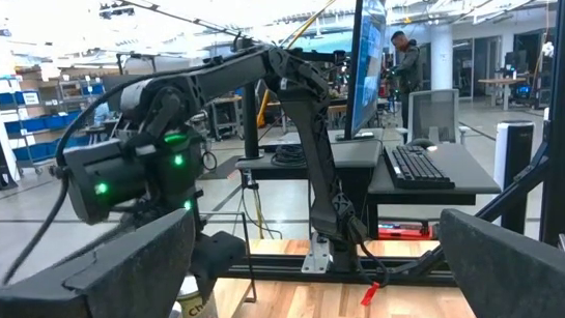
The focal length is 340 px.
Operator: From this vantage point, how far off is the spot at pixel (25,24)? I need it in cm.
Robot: 469cm
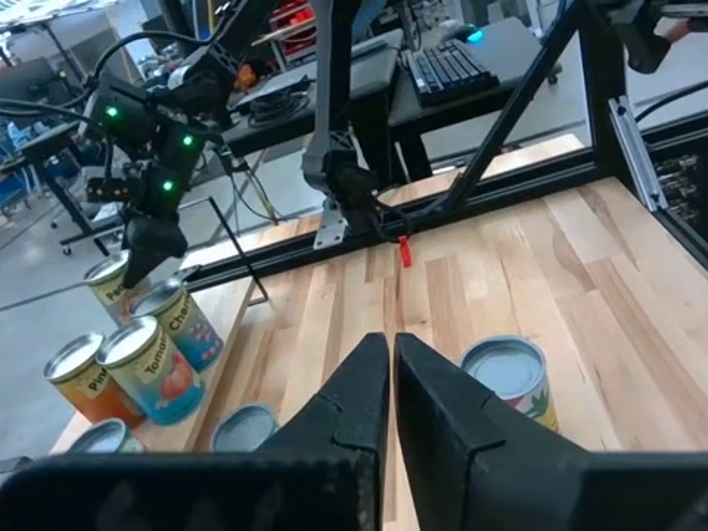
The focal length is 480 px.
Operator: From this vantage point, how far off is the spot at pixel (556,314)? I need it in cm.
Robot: 49cm
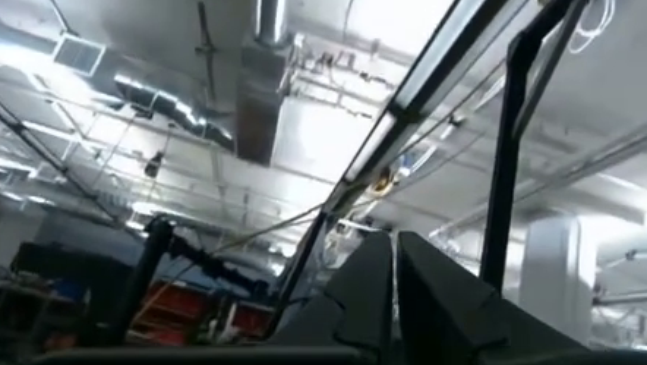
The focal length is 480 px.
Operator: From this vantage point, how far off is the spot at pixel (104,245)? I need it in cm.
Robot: 484cm
